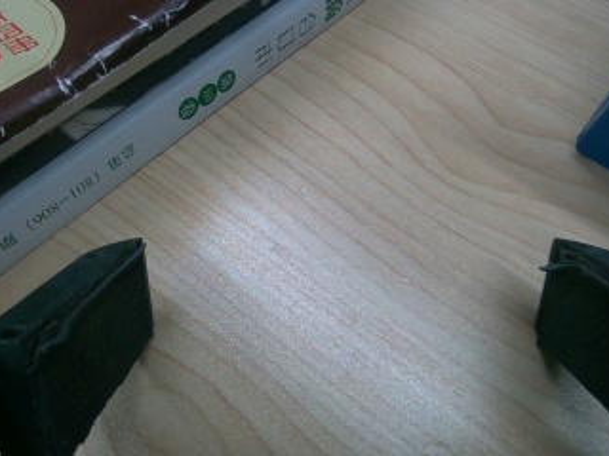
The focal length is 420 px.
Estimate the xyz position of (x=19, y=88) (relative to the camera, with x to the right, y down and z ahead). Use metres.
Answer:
(-0.057, -0.028, 0.082)

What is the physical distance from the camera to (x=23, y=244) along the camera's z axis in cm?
10.3

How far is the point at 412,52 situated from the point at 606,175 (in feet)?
0.23

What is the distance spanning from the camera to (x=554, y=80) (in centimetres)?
13.2

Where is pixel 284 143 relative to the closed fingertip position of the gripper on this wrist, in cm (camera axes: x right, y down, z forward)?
(-1.5, -3.2, 1.1)

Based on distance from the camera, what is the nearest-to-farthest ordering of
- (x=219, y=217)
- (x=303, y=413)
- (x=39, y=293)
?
1. (x=39, y=293)
2. (x=303, y=413)
3. (x=219, y=217)

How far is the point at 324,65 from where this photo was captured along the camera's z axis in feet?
0.45

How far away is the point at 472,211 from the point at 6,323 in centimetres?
10.4

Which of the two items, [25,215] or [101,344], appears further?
[25,215]

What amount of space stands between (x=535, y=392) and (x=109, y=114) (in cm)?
11.8

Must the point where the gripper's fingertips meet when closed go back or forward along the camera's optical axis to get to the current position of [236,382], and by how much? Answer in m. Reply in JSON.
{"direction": "back", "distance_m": 0.019}

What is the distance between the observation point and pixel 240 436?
8.9 centimetres

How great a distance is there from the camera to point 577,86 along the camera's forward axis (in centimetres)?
13.1

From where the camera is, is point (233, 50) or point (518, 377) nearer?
point (518, 377)

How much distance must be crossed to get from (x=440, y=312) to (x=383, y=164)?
0.04m

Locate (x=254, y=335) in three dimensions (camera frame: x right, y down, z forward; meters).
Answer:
(-0.012, 0.026, 0.098)

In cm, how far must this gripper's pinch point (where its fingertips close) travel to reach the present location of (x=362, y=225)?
1.0

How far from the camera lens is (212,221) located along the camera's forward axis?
11.2 centimetres

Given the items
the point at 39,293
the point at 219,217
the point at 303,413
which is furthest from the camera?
the point at 219,217

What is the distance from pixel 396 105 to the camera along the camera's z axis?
12.9 cm

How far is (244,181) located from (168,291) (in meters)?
0.04

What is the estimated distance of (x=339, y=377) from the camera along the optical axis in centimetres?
9.4

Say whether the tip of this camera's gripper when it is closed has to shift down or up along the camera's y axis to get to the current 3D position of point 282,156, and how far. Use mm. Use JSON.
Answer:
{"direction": "up", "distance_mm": 27}

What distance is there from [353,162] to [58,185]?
3.02 inches

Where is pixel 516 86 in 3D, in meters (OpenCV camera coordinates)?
(0.068, -0.045, 0.131)

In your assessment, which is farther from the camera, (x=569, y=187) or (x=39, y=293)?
(x=569, y=187)

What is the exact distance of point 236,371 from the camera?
3.73 inches
